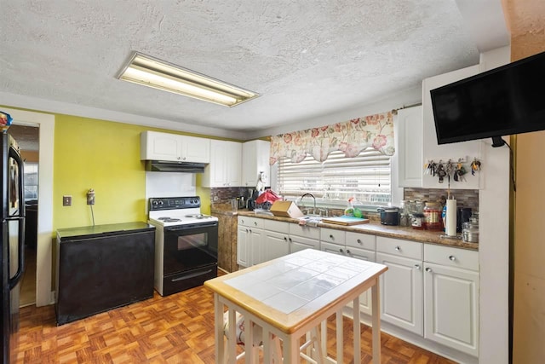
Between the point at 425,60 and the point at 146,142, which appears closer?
the point at 425,60

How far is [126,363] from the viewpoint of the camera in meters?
1.89

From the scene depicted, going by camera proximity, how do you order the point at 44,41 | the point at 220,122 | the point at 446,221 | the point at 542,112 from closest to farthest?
the point at 542,112 → the point at 44,41 → the point at 446,221 → the point at 220,122

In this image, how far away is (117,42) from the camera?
1.60 meters

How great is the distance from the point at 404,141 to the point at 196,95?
81.0 inches

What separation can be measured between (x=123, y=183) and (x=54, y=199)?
0.70m

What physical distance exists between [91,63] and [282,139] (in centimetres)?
252

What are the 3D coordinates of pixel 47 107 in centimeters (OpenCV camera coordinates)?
(-241, -79, 272)

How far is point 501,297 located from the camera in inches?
62.6

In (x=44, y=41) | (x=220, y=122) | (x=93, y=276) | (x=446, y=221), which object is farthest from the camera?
(x=220, y=122)

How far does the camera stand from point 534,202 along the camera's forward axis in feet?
5.09

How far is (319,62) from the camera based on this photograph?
6.18 feet

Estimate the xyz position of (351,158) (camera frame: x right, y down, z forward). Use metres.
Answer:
(0.96, -0.29, 3.10)

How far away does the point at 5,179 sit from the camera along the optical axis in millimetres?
1397

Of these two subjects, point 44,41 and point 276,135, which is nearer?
point 44,41

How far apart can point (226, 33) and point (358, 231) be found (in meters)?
1.89

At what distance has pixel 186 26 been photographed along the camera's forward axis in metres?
1.45

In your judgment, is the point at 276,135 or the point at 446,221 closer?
the point at 446,221

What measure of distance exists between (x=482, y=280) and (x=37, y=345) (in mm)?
3395

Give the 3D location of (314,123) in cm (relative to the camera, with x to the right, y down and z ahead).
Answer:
(58, -80, 348)

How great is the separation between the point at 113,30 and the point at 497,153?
2.47m

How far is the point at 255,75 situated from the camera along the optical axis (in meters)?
2.10

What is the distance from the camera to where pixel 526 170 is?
5.18ft
